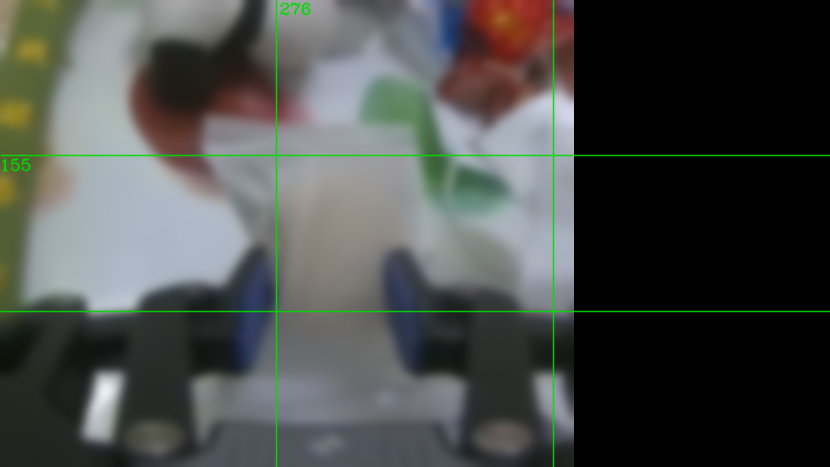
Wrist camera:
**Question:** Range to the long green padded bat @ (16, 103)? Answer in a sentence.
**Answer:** It's 24.0 cm away.

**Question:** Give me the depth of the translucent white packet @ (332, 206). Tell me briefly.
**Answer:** Estimated at 14.6 cm.

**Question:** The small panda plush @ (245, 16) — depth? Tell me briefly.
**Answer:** 28.8 cm, roughly.

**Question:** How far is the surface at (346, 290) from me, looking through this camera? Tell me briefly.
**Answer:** 14.8 cm.

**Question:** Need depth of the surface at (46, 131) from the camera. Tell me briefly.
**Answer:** Somewhere near 27.1 cm.

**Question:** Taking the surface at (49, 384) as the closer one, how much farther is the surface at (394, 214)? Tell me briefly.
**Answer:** Just about 7.3 cm.

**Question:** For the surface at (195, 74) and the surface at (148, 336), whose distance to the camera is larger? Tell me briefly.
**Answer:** the surface at (195, 74)

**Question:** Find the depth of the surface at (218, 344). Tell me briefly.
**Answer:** Looks like 10.4 cm.

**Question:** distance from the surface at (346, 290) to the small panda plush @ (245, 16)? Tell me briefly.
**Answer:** Roughly 19.1 cm.

